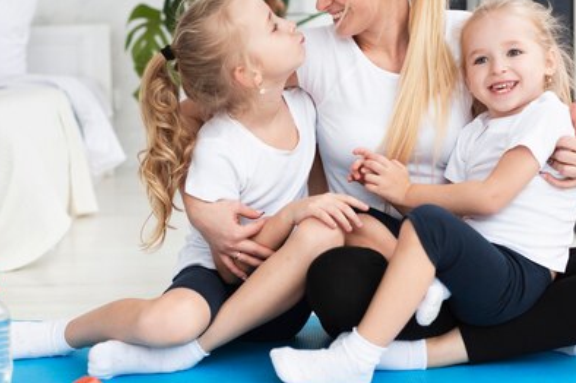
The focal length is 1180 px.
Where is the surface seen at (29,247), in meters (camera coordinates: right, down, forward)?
(-0.68, 0.15, 3.09)

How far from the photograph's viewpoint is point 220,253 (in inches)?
77.5

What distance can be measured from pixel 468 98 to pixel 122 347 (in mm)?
731

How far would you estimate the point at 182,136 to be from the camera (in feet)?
6.59

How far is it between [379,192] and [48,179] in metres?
1.69

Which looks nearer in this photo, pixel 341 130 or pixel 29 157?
pixel 341 130

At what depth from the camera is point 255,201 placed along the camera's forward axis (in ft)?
6.58

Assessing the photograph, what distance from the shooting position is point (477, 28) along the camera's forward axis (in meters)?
1.96

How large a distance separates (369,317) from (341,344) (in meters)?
0.06

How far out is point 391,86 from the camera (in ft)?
6.75

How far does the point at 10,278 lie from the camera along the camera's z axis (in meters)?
2.92

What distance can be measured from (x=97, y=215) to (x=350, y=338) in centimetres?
233

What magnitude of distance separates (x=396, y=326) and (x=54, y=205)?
67.3 inches

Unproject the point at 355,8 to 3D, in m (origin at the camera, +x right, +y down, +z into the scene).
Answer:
(0.12, -0.32, 2.03)

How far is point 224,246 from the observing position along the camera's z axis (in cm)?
194

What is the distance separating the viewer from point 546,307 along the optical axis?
6.32 ft

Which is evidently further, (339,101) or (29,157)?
(29,157)

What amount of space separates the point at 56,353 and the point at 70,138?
76.4 inches

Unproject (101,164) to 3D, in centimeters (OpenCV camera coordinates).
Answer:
(-71, -10, 444)

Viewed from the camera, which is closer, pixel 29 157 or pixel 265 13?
pixel 265 13

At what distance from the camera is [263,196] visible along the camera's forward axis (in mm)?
2007
